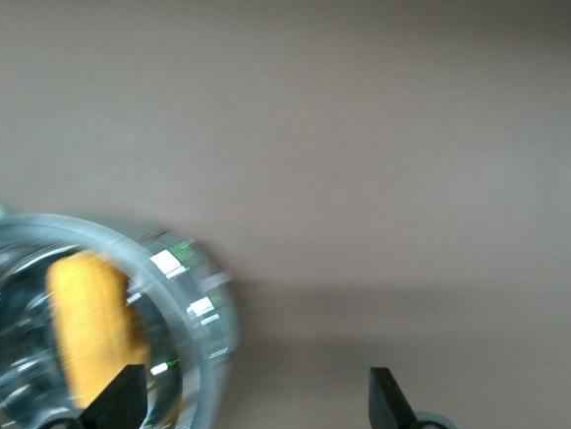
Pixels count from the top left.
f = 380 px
Is the pot at (x=191, y=296) less than 20cm away from the gripper tips or not?
Options: No | Yes
Answer:
Yes
How much do the fingers need to go left or right to get in line with the corn at (x=92, y=326)?
Options: left 14.2cm | right 14.2cm
Answer:
left 14.2cm
